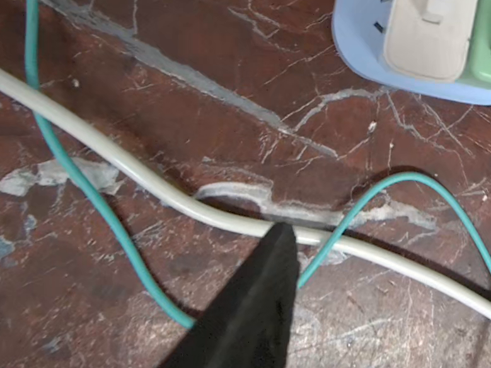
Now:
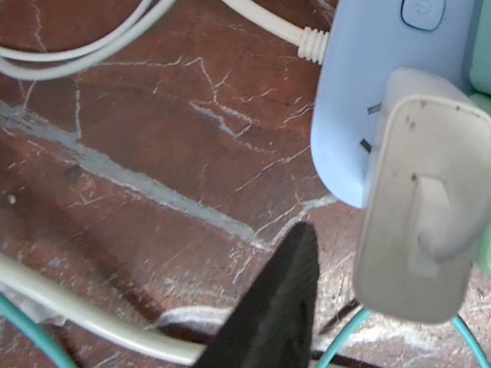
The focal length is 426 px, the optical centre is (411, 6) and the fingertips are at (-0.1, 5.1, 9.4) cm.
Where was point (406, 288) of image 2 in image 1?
[422, 49]
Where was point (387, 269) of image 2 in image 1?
[408, 37]
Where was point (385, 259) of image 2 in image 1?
[407, 30]
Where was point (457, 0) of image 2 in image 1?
out of view
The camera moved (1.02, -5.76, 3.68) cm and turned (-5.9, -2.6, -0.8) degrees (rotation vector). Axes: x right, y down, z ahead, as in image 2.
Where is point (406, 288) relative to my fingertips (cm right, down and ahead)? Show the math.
Match in image 1: (422, 49)
Lens distortion: small
Without the rotation = (422, 49) rotated by (5.9, 2.6, 0.8) degrees = (441, 5)
Parallax in y = 5 − 288 = -283 px
Pixels from centre = 5 − 6 = -1 px
Depth = (focal length × move down − pixels from centre × move ahead) ÷ parallax = (426 × (-5.76) − (-1) × 3.68) ÷ (-283) = (-2453.76 − (-3.68)) ÷ (-283) = -2450.08 ÷ (-283) = 8.7 cm
Right of the camera ≈ -0.1 cm
Down from the camera ≈ 5.4 cm
From the fingertips = (right, down, depth) − fingertips = (-0.1, 5.4, 8.7) − (-0.1, 5.1, 9.4) = (0.0, 0.3, -0.7) cm
Between the fingers? yes
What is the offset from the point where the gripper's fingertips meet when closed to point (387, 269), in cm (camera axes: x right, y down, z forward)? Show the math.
Match in image 1: (408, 37)
Lens distortion: small
Without the rotation = (408, 37) rotated by (5.9, 2.6, 0.8) degrees = (427, -7)
Parallax in y = -7 − 269 = -276 px
Pixels from centre = -7 − 6 = -13 px
Depth = (focal length × move down − pixels from centre × move ahead) ÷ parallax = (426 × (-5.76) − (-13) × 3.68) ÷ (-276) = (-2453.76 − (-47.84)) ÷ (-276) = -2405.92 ÷ (-276) = 8.7 cm
Right of the camera ≈ -0.5 cm
Down from the camera ≈ 5.0 cm
From the fingertips = (right, down, depth) − fingertips = (-0.5, 5.0, 8.7) − (-0.1, 5.1, 9.4) = (-0.4, -0.1, -0.7) cm
Between the fingers? yes
